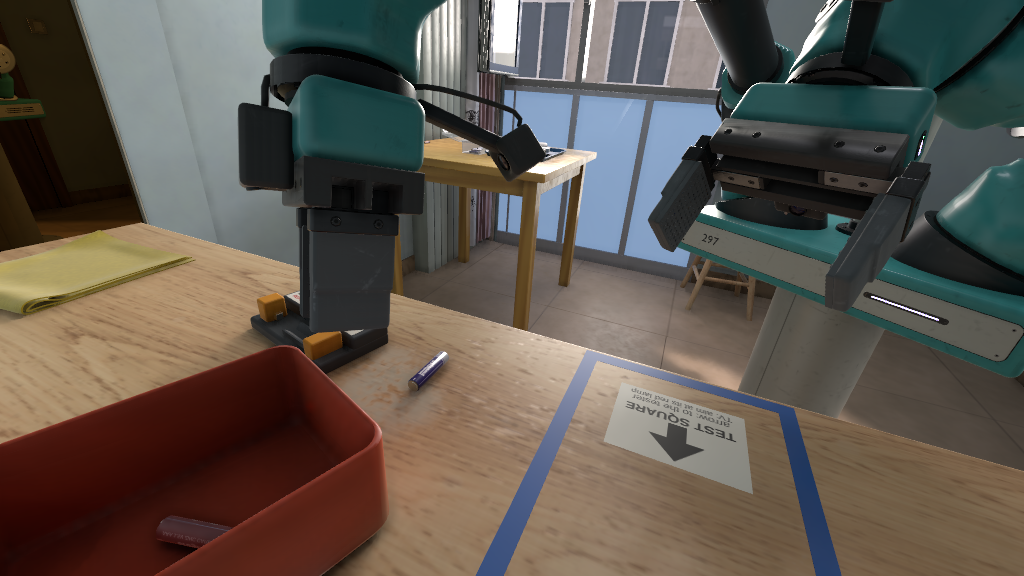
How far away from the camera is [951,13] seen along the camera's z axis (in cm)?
22.5

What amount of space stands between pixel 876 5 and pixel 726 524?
26.7 centimetres

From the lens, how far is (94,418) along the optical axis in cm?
19.2

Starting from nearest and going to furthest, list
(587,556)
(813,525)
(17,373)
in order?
(587,556) → (813,525) → (17,373)

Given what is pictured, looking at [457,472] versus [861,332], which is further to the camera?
[861,332]

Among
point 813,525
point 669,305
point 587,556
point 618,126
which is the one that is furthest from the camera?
point 618,126

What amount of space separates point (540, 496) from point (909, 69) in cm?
31.6

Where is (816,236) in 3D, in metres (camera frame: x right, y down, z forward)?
(0.497, -0.084, 0.671)

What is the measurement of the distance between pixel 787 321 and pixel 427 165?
4.359 feet

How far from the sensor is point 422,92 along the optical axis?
202.6 cm

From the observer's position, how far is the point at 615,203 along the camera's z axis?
2587mm

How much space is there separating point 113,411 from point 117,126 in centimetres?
127.5

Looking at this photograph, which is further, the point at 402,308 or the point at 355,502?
the point at 402,308

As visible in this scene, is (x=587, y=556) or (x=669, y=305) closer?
(x=587, y=556)

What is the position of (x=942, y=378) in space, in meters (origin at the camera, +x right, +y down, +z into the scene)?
(1.876, 0.394, 1.792)

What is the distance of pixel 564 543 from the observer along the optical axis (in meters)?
0.211

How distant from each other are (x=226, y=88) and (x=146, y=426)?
57.86 inches

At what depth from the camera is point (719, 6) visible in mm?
501

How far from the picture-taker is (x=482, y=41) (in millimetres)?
2135

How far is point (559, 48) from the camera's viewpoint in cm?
871.9

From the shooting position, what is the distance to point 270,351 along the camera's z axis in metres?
0.244

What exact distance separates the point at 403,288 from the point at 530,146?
2086 mm

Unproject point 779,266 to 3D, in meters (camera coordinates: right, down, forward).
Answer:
(0.429, -0.034, 0.660)
